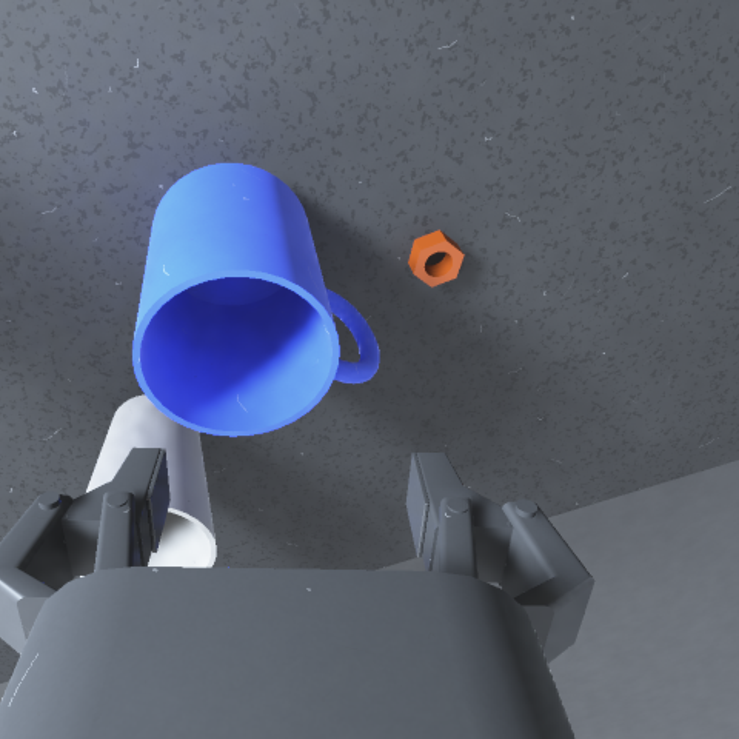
Input: Say whether the arm needs to shift left or right to align with the nut.
Output: Right
Input: Tell me which way, left or right, the TCP should go for the mug near x=239, y=325.
Output: Left
Input: what correction lines the end effector up with the spot at pixel x=8, y=167? horizontal and vertical
Output: 142 mm to the left; 35 mm up
Input: how far to strafe and how far to raise or lower to aim at the spot at pixel x=271, y=270
Output: 8 mm to the left; 16 mm up
Input: Estimate how much forward motion is left before the fingertips come level with the mug near x=239, y=325.
Output: 200 mm
